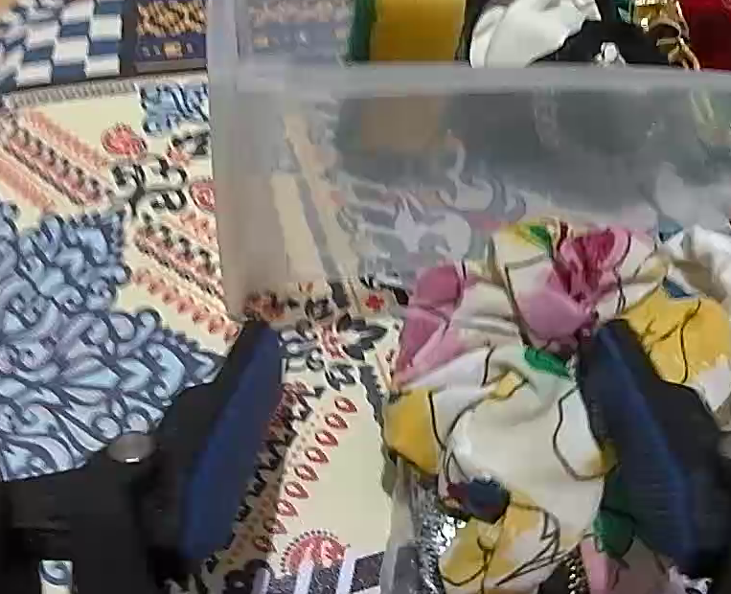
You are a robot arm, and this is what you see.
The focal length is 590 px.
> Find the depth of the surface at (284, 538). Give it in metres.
about 0.126m
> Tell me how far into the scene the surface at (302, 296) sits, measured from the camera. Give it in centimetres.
about 16.2cm
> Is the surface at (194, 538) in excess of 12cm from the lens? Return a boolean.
false
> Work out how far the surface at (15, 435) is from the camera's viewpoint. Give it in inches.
about 5.0in
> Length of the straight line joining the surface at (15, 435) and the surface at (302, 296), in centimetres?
about 8.7cm
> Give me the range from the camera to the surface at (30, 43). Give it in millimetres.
about 203mm
